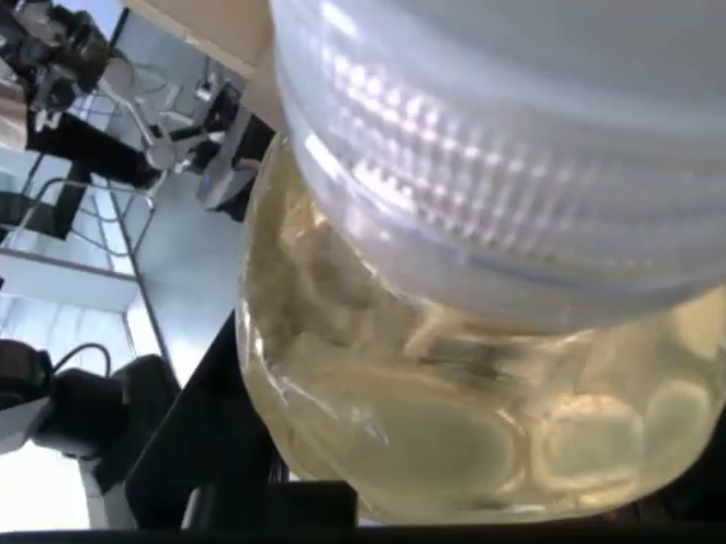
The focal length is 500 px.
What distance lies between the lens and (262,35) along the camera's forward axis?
82.6 cm

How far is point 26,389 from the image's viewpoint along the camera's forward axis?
601 mm

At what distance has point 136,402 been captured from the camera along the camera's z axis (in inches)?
28.08

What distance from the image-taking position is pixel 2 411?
1.923 feet

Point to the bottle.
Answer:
(495, 393)

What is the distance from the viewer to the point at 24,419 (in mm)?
604
